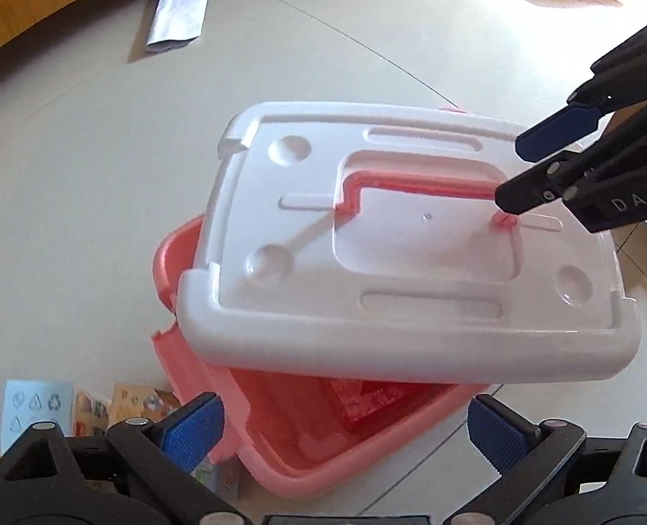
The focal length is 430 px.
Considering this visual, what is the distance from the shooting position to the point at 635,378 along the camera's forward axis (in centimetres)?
35.6

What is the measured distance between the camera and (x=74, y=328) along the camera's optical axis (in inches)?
16.08

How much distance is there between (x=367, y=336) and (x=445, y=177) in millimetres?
110

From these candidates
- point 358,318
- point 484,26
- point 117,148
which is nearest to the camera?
point 358,318

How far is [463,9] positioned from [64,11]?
0.972 m

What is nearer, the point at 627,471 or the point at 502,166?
the point at 627,471

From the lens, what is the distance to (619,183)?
0.372 feet

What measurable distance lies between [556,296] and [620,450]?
15.8cm

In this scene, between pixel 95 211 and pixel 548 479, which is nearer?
pixel 548 479

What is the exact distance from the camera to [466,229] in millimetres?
240

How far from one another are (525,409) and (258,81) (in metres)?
0.547

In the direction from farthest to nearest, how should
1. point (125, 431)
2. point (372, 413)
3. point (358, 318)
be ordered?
point (372, 413) → point (358, 318) → point (125, 431)

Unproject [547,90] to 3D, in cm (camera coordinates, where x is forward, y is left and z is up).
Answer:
(58.4, -35.5, 28.5)

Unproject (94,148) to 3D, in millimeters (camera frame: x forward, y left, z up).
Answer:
(541, 330, 169)

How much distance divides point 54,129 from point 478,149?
0.635 m

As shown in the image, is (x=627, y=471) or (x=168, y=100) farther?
(x=168, y=100)

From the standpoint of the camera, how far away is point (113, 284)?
17.01 inches

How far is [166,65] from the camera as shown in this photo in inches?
24.77

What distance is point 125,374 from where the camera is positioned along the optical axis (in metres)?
0.383

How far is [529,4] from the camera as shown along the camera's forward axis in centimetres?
75.0

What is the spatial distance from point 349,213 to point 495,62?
550 mm

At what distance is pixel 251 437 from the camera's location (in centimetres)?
21.5

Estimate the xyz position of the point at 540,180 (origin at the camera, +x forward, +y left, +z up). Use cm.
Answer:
(17.5, -9.7, 3.9)
